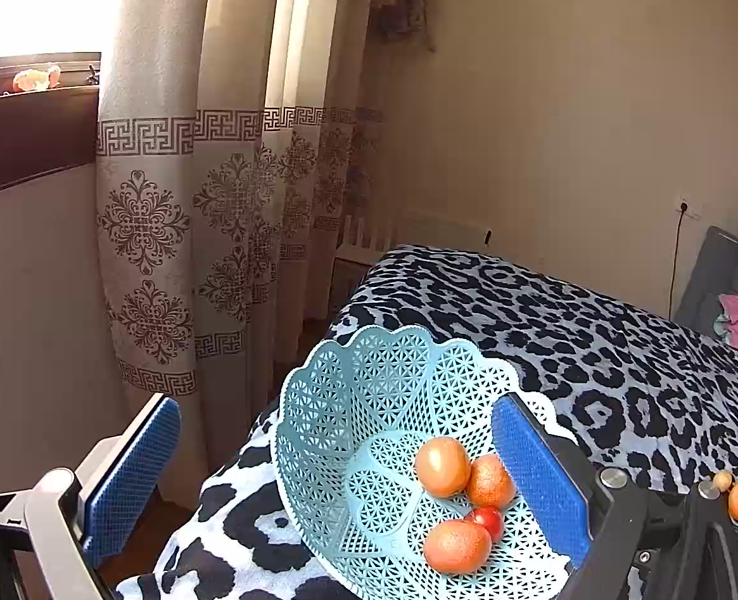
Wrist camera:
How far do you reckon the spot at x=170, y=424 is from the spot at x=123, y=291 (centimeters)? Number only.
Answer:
51.2
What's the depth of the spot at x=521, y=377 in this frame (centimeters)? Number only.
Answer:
37.1
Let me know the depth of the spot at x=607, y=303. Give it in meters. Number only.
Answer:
0.556
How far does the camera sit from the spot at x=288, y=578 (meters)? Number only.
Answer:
0.169
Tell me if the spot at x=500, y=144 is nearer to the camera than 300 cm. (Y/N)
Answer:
Y
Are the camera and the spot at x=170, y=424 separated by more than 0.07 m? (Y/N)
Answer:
Y
